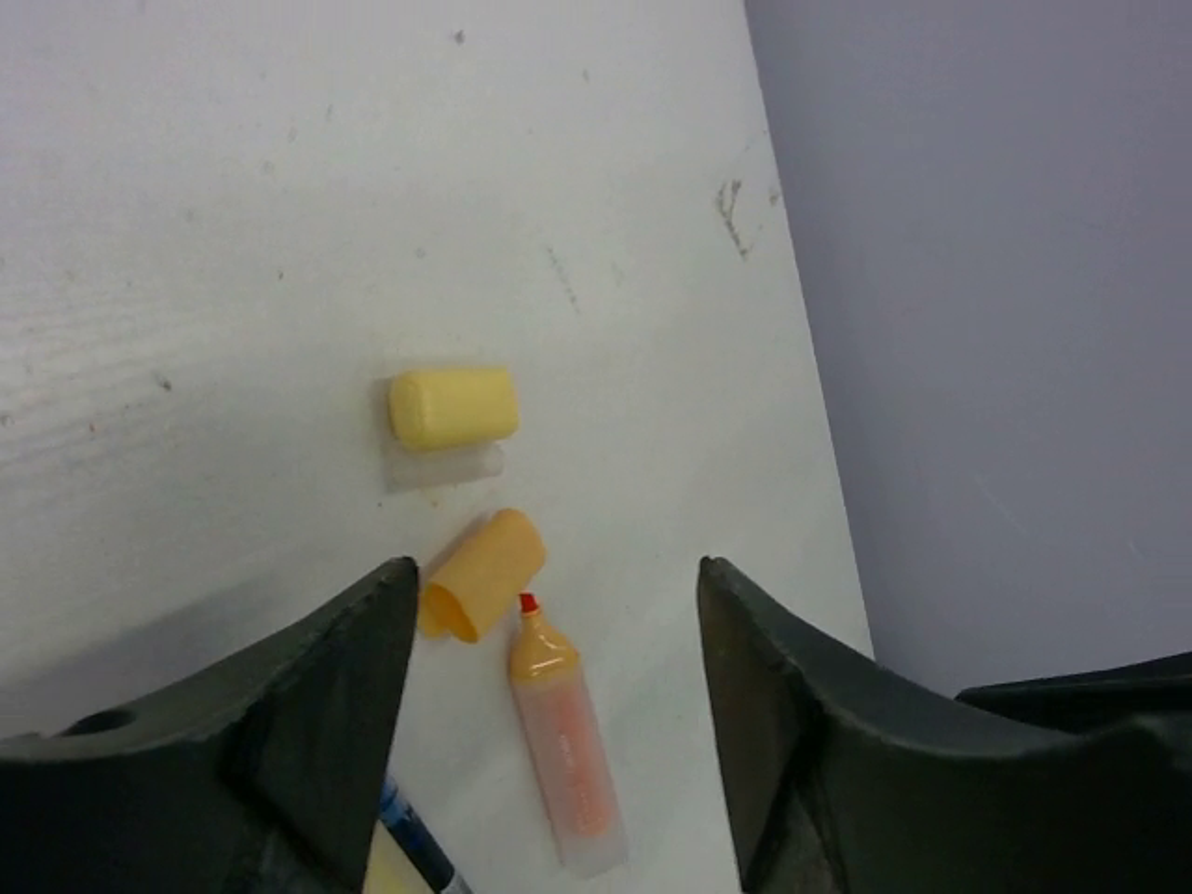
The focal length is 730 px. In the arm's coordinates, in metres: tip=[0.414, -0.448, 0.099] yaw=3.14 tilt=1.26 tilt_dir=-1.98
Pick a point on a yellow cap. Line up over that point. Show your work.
Yellow cap: pixel (474, 587)
Where the gripper would land: (347, 582)
Gap right in the picture ≈ 0.033 m
Gap up in the picture ≈ -0.001 m
Picture right, in the arm's axes = (cos(yaw), sin(yaw)) = (cos(3.14), sin(3.14)) = (-1.000, 0.002)
Picture up, in the arm's axes = (-sin(yaw), cos(yaw)) = (-0.002, -1.000)
Move = gap right * picture right + gap up * picture up = 0.033 * (-1.000, 0.002) + (-0.001) * (-0.002, -1.000) = (-0.033, 0.001) m
Goal = tip + move = (0.414, -0.448) + (-0.033, 0.001) = (0.381, -0.447) m
Distance to move = sqrt((-0.033)^2 + 0.001^2) = 0.033 m
Lined up already (within 0.02 m)? 0.033 >= 0.02, so no
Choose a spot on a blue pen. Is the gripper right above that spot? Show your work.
Blue pen: pixel (399, 818)
Where the gripper would land: (347, 582)
Gap right in the picture ≈ 0.019 m
Gap up in the picture ≈ -0.063 m
Picture right, in the arm's axes = (cos(yaw), sin(yaw)) = (cos(3.14), sin(3.14)) = (-1.000, 0.002)
Picture up, in the arm's axes = (-sin(yaw), cos(yaw)) = (-0.002, -1.000)
Move = gap right * picture right + gap up * picture up = 0.019 * (-1.000, 0.002) + (-0.063) * (-0.002, -1.000) = (-0.019, 0.063) m
Goal = tip + move = (0.414, -0.448) + (-0.019, 0.063) = (0.395, -0.385) m
Distance to move = sqrt((-0.019)^2 + 0.063^2) = 0.066 m
Lined up (within 0.02 m)? 0.066 >= 0.02, so no
